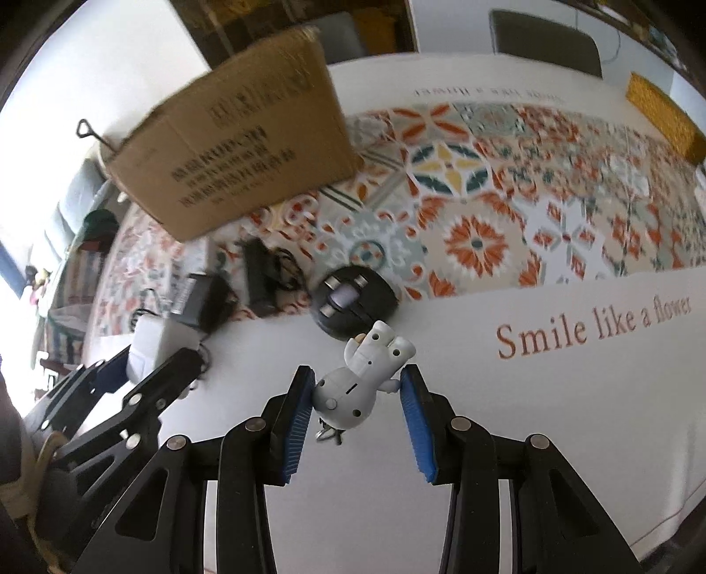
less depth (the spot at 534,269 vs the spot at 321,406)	The spot at 321,406
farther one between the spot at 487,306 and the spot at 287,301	The spot at 287,301
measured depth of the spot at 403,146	26.7 centimetres
